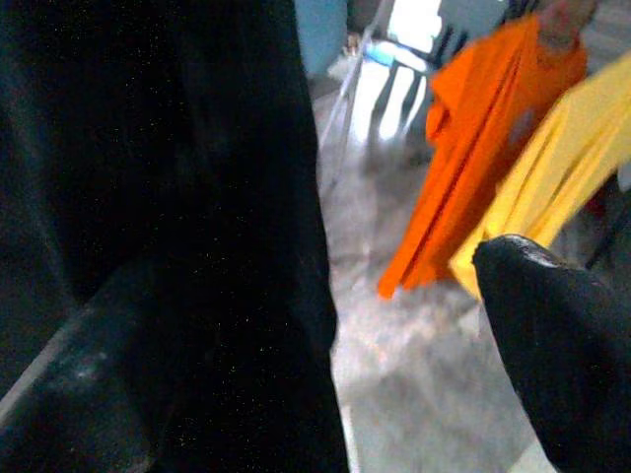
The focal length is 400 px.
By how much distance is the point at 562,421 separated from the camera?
0.066 m

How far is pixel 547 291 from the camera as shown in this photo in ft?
0.230

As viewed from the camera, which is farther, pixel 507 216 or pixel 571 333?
pixel 507 216

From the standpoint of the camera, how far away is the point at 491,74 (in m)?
0.693

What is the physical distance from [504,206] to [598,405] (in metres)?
0.755

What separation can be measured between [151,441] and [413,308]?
3.516ft

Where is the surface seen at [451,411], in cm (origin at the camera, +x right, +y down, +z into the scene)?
(29.9, 40.0, 89.2)

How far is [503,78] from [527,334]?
2.462 feet

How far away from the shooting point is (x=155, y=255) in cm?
7.0

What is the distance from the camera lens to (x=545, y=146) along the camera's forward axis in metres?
0.674

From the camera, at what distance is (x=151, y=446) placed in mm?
62

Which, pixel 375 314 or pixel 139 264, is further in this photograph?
pixel 375 314

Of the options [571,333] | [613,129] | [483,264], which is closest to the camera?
[571,333]

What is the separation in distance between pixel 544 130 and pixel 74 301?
29.33 inches

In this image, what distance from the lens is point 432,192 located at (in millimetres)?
837

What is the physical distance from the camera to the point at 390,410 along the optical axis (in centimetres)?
86.9

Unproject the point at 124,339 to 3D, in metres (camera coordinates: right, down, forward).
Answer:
(-0.029, 0.016, 0.059)

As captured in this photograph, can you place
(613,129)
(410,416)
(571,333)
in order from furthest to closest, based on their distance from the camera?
(410,416)
(613,129)
(571,333)

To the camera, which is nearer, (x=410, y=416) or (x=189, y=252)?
(x=189, y=252)

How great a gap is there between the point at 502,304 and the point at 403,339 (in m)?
0.967

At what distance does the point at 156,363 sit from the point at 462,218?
0.897 metres

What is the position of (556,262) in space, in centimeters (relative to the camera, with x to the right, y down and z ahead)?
(4.6, 0.6, 7.6)

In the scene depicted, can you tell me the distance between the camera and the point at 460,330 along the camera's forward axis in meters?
1.058
